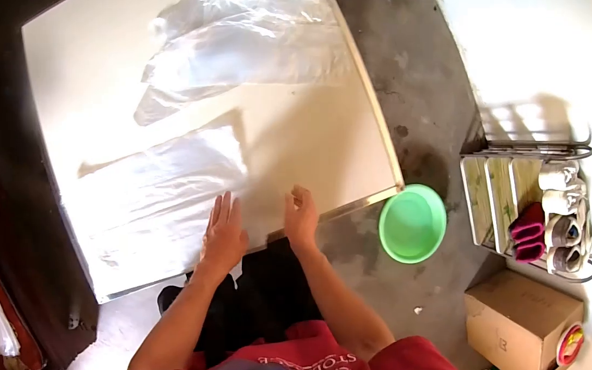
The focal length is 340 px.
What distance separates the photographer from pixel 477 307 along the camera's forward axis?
134.0 cm

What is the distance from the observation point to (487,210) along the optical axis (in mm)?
1431

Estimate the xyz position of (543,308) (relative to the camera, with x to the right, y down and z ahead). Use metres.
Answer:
(1.384, 0.609, 1.366)

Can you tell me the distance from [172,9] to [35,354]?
123.1 cm

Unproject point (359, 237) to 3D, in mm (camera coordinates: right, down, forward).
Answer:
(272, 220, 1395)

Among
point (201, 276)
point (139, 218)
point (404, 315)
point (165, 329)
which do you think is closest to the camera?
point (165, 329)

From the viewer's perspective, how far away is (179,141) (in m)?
0.704

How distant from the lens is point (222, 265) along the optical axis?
21.84 inches

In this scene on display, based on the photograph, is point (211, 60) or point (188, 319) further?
point (211, 60)

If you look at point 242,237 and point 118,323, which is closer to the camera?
point 242,237

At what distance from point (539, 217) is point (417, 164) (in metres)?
0.603

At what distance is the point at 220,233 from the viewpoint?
59.2 cm

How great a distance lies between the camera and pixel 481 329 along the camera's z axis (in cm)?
130.9

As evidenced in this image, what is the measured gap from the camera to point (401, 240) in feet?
4.324

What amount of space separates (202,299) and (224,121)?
0.396 meters

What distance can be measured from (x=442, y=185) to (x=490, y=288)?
1.266 m

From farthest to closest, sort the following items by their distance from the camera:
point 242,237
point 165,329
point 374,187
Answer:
point 374,187
point 242,237
point 165,329

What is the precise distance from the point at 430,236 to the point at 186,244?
3.427 ft

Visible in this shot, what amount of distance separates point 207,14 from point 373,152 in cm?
50.2

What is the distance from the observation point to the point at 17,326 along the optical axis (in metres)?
0.796

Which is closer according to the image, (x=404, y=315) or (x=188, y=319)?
(x=188, y=319)

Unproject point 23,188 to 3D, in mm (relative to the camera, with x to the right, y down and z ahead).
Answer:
(-1108, -20, 1036)

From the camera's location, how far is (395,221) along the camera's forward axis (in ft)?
4.263
